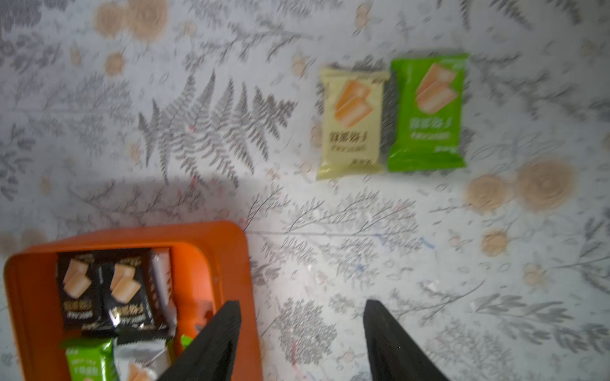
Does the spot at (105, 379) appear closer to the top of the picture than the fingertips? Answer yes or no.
No.

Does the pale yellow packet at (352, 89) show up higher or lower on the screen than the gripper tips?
In the photo, the pale yellow packet at (352, 89) appears higher than the gripper tips.

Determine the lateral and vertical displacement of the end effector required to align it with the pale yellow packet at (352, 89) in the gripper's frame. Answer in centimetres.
To center the pale yellow packet at (352, 89) on the tool axis, the gripper moves 3.8 centimetres to the right and 7.9 centimetres up.

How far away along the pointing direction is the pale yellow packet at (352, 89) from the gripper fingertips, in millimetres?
Estimated 118 millimetres.

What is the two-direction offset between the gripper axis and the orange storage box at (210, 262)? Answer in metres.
The alignment correction needed for the orange storage box at (210, 262) in gripper coordinates is 0.065 metres to the left and 0.021 metres down.

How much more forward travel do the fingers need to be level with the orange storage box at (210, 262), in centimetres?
That'd be 4.9 centimetres.

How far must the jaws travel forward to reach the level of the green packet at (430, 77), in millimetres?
About 112 millimetres.

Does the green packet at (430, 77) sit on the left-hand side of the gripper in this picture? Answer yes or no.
no

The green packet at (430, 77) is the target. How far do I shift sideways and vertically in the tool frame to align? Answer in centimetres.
To line the gripper up with the green packet at (430, 77) in its own frame, it should move 9.3 centimetres to the right and 8.7 centimetres up.

